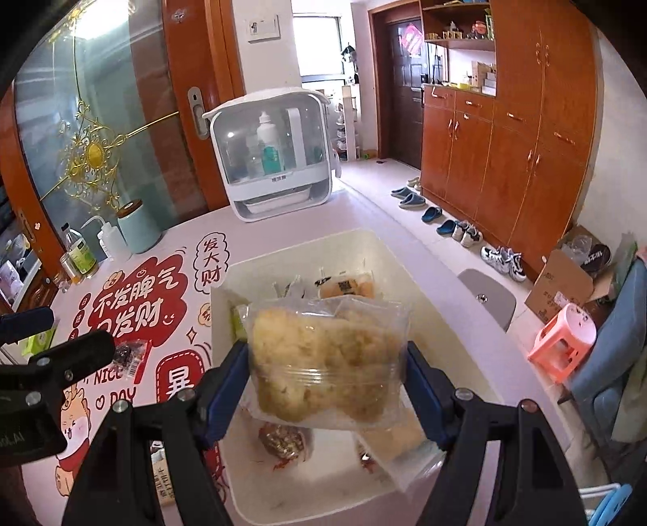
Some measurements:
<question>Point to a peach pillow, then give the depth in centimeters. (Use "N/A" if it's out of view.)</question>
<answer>N/A</answer>
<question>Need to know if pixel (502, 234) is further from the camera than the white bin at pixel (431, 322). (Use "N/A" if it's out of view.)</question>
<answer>yes</answer>
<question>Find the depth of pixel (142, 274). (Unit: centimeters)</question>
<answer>49.2 cm</answer>
